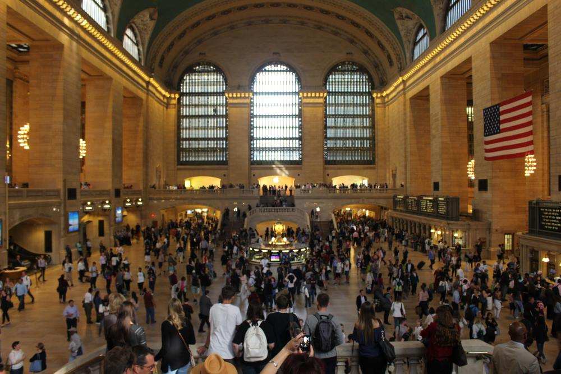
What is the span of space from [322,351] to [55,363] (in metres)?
7.22

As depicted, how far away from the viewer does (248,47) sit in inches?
1689

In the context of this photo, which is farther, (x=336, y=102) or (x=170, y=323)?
(x=336, y=102)

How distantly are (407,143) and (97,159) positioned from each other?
22216 mm

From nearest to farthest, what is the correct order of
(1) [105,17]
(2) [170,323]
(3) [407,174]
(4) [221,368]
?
(4) [221,368]
(2) [170,323]
(1) [105,17]
(3) [407,174]

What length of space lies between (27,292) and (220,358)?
13951 millimetres

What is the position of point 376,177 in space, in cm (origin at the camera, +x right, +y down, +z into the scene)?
(922, -91, 4369)

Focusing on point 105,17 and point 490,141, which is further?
point 105,17

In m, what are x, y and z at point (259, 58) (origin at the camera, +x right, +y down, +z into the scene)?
(-1.98, -12.12, 43.00)

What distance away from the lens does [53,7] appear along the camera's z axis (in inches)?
803

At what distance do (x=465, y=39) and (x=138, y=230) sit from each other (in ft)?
74.8

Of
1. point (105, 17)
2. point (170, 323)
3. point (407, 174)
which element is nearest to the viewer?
point (170, 323)

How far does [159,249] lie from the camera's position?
21484 millimetres

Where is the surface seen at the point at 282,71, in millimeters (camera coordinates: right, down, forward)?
(188, -11074, 43688)

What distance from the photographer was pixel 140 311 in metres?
13.2

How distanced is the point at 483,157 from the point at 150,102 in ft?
83.2

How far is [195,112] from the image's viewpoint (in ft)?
144

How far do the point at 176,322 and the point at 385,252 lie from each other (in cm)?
2001

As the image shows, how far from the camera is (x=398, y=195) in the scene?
34.8 meters

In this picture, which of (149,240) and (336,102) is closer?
(149,240)

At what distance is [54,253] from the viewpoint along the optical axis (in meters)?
21.0

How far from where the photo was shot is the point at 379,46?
129 feet

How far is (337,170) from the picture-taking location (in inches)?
1727
